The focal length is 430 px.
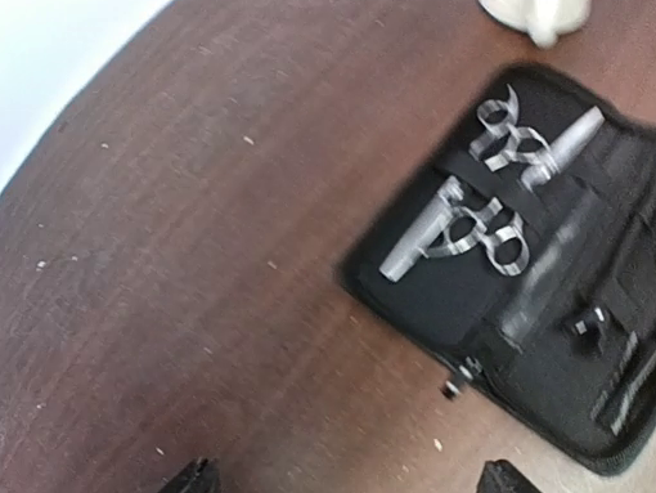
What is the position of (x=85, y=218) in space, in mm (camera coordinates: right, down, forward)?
(-236, -29, 377)

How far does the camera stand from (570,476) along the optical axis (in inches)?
7.80

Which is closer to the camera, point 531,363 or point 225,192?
point 531,363

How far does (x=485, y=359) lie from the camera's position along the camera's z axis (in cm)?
23.0

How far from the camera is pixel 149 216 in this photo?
1.150 feet

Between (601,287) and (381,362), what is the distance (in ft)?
0.46

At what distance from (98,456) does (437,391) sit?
0.27m

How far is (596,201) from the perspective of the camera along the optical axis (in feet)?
0.79

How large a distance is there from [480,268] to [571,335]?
68 mm

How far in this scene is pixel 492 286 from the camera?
0.24 metres

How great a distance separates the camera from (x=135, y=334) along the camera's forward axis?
315mm

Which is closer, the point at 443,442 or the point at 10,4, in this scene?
the point at 443,442

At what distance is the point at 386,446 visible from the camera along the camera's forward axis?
23.7 cm

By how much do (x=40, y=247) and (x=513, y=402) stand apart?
450 millimetres

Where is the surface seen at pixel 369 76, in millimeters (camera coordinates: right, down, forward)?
(33, -139, 334)

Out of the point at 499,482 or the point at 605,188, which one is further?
the point at 605,188

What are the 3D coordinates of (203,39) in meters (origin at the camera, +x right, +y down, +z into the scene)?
(-0.135, -0.223, 0.420)

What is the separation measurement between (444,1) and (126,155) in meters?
0.33

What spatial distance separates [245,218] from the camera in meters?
0.32

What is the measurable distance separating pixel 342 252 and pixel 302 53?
0.20 metres

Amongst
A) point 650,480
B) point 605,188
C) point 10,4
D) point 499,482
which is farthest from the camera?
point 10,4

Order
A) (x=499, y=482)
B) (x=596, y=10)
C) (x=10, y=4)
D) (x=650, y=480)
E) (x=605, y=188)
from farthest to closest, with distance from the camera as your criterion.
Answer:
(x=10, y=4) > (x=596, y=10) > (x=605, y=188) > (x=650, y=480) > (x=499, y=482)

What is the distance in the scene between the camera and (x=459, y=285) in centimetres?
24.9
